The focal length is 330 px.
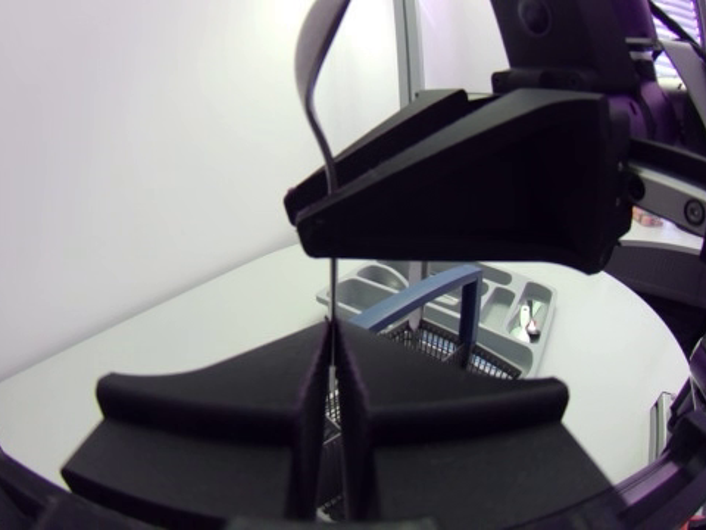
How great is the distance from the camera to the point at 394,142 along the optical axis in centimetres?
11.3

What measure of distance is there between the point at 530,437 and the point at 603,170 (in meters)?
0.072

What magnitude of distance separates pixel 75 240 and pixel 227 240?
0.368 meters

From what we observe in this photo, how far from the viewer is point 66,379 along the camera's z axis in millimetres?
389

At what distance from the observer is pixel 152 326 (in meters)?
0.551

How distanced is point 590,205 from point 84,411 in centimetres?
58.5

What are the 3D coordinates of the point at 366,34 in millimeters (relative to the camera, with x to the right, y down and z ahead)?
(61, -792, 955)

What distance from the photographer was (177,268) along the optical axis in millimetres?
669

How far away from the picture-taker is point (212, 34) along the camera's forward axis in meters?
0.564

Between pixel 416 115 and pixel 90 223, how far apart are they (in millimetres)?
639

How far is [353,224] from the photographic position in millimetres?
84

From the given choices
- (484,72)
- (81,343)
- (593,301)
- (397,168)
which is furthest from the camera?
(484,72)

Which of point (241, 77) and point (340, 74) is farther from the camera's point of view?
point (340, 74)

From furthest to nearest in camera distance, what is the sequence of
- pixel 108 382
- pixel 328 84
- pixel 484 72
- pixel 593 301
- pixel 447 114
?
pixel 484 72 > pixel 328 84 > pixel 593 301 > pixel 447 114 > pixel 108 382

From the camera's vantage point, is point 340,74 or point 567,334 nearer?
point 567,334

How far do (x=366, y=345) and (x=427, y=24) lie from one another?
171.9 centimetres

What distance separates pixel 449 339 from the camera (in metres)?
0.345

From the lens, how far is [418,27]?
728 millimetres

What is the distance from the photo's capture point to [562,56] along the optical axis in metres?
0.082

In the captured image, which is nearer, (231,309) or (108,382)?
(108,382)

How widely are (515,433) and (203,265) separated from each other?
78.0 cm

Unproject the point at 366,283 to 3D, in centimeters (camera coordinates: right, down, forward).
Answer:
(2.4, 3.2, 57.6)

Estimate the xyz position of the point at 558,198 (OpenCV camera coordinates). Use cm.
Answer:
(6.1, -1.8, 8.4)
